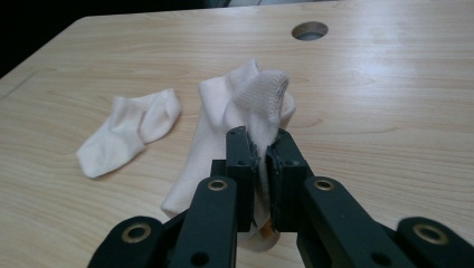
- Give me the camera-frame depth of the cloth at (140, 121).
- 0.293 m
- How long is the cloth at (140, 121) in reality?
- 0.132 m
